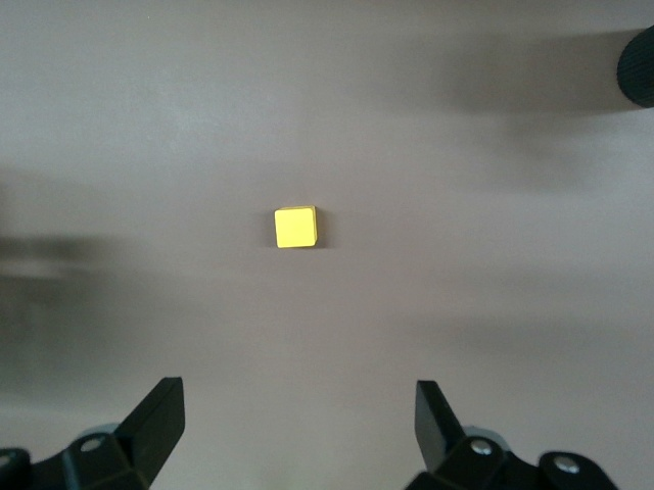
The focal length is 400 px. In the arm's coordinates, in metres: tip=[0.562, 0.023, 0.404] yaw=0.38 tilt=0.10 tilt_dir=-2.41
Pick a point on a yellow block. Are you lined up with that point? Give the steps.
Yellow block: at (296, 229)
Spot straight below the gripper: (345, 245)
Offset right in the picture ≈ -0.060 m
Offset up in the picture ≈ 0.029 m
Picture right, in the arm's axes = (cos(yaw), sin(yaw)) = (cos(0.38), sin(0.38)) = (0.929, 0.371)
Picture up, in the arm's axes = (-sin(yaw), cos(yaw)) = (-0.371, 0.929)
Move = offset right * picture right + offset up * picture up = -0.060 * (0.929, 0.371) + 0.029 * (-0.371, 0.929) = (-0.066, 0.005) m
New position = tip + move = (0.562, 0.023) + (-0.066, 0.005) = (0.496, 0.028) m
Distance to move = sqrt((-0.066)^2 + 0.005^2) = 0.066 m
Lined up (within 0.02 m)? 0.066 >= 0.02, so no
